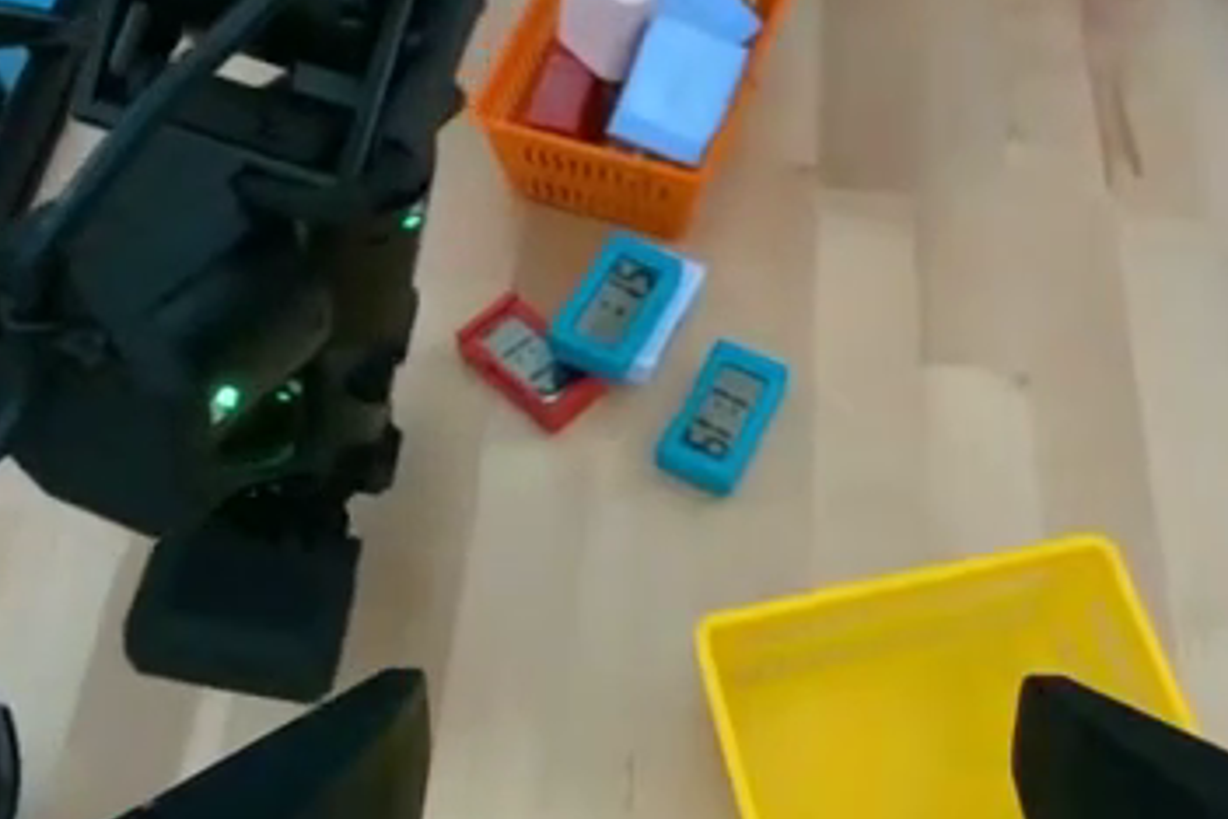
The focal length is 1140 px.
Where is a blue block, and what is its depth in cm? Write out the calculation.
Location: (683, 78)
Endpoints: (654, 152), (702, 32)
Apparent size = √((702 - 654)² + (152 - 32)²) = 129 px
True size ≈ 5.5 cm
Depth = focal length · true size / apparent size = 1140 · 5.5 / 129 = 48.6 cm
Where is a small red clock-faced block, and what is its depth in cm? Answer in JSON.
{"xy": [551, 390], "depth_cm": 48.4}
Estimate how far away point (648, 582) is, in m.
0.456
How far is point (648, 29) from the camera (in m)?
0.489
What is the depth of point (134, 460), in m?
0.255
